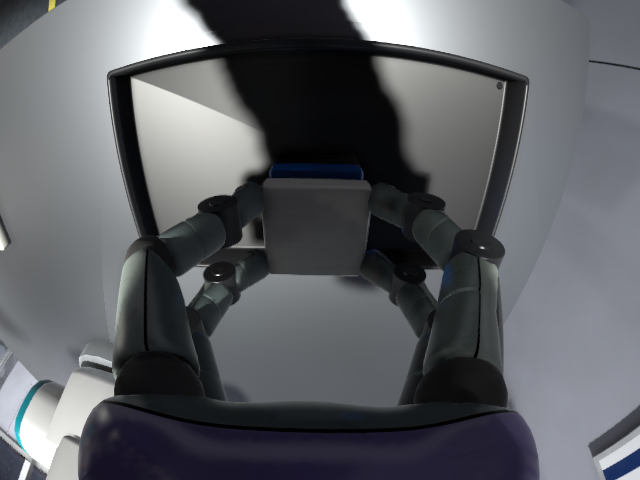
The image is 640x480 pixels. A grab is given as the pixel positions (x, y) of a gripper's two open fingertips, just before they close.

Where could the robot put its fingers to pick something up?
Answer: [[317, 25], [317, 67]]

